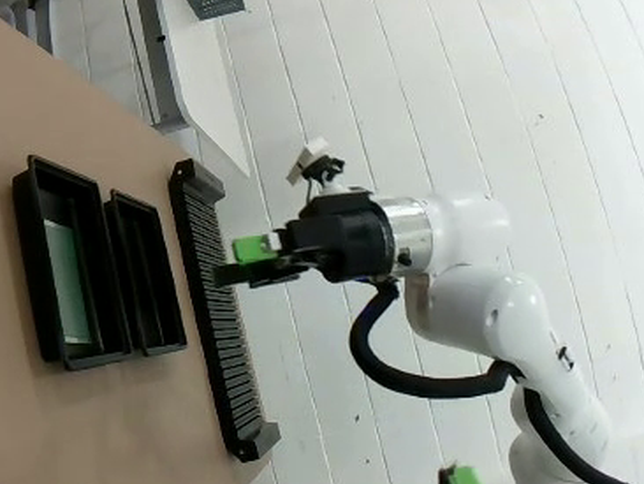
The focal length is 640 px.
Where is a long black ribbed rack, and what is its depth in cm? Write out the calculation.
Location: (220, 321)
Endpoints: (187, 159), (255, 459)
Span in the image = sqrt((255 - 187)**2 + (459 - 159)**2) = 308 px
True span ~ 47.4 cm
Distance from the camera = focal length * true span / span in the image = 640 * 47.4 / 308 = 98.5 cm
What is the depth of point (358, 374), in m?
2.08
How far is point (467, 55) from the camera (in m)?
2.09
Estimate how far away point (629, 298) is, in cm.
191.9
